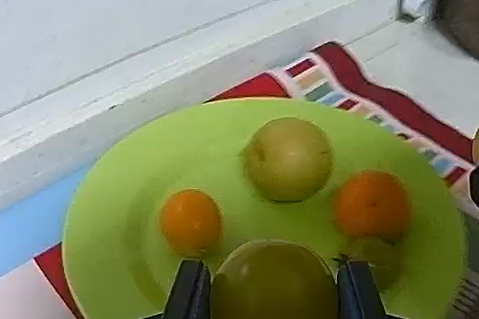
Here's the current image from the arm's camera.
Question: Which edge of the photo, right or left, is the lime green plate seen at (106, 237) farther from?
Answer: Right

Question: If you scatter-plot the objects' pixel coordinates on matplotlib's default y-up axes without inverting them, which of the yellow-green fruit seen at (288, 159) or the green fruit seen at (275, 308) is plotted higher?
Answer: The green fruit

Question: Placing a thin print of this photo face down on a lightbox and looking down through the paper, which side would the lime green plate seen at (106, 237) appear on: right or left?
Answer: Right

Question: To make the green fruit seen at (275, 308) as far from the camera as the yellow-green fruit seen at (288, 159), which way would the green fruit seen at (275, 308) need to move, toward the camera or away from the camera?
Answer: Away from the camera

Question: Suppose the green fruit seen at (275, 308) and the yellow-green fruit seen at (288, 159) traded spots. Would the green fruit seen at (275, 308) then be farther from the camera than the yellow-green fruit seen at (288, 159)?
Answer: Yes

